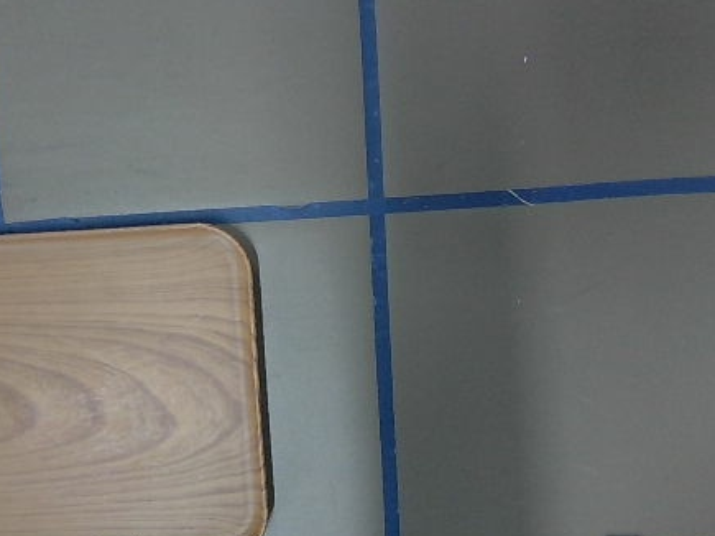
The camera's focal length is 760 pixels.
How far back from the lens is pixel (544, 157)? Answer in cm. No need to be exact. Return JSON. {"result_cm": 49}
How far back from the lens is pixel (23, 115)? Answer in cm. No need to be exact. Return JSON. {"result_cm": 47}
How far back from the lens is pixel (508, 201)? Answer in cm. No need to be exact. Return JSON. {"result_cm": 49}
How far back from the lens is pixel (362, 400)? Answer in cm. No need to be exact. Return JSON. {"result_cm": 50}
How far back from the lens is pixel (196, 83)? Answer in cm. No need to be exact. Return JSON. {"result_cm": 47}
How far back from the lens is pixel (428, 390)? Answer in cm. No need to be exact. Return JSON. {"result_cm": 50}
